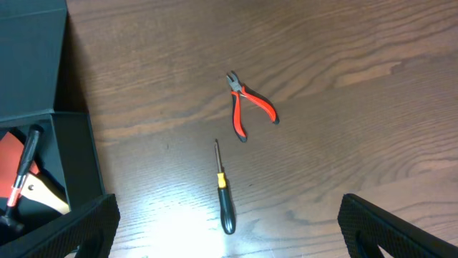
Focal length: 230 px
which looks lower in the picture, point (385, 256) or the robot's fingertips In the picture, point (385, 256) appears lower than the robot's fingertips.
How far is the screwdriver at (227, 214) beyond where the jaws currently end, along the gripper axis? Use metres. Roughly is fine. Estimated 0.21 metres.
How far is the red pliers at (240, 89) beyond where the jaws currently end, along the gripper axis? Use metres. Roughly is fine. Estimated 0.29 metres.
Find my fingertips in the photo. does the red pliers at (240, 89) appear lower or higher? In the photo, the red pliers at (240, 89) appears higher than the fingertips.
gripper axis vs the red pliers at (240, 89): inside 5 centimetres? Yes.
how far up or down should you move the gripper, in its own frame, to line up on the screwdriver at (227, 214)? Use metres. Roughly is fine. Move 0.21 metres down.
